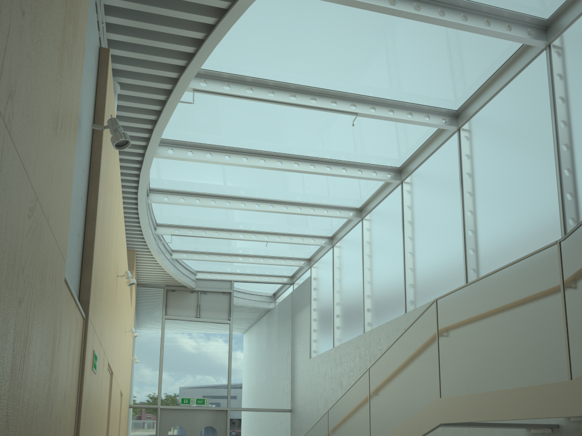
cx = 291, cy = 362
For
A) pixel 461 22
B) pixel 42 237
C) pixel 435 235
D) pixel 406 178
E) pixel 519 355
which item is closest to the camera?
pixel 42 237

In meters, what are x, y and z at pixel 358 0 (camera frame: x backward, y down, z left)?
(-4.95, -3.72, -0.70)

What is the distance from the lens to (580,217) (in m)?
5.15

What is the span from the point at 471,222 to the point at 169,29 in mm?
4538

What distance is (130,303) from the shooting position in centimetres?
1008

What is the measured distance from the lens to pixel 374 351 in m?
9.55

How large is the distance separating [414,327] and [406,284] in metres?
3.54

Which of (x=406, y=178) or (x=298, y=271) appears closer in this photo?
(x=406, y=178)

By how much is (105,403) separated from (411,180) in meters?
6.46

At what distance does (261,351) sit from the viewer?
1478 centimetres

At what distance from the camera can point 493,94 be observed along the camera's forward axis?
6573 millimetres

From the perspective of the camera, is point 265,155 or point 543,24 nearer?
point 543,24

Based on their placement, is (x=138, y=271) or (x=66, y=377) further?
(x=138, y=271)

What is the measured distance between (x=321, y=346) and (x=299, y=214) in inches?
145

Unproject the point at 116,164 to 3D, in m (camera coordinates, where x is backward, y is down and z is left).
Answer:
(-4.78, -1.96, 1.72)

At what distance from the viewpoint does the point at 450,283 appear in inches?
288

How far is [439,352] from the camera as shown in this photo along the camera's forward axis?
15.6ft

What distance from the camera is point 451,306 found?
15.2 feet

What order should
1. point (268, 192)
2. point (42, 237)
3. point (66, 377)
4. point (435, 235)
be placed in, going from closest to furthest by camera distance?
point (42, 237) < point (66, 377) < point (435, 235) < point (268, 192)

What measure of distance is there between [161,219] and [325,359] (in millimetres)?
5060

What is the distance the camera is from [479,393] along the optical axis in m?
4.14

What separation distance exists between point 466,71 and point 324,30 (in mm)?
2109

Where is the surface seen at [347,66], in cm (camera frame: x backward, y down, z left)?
(-620, -380, -73)
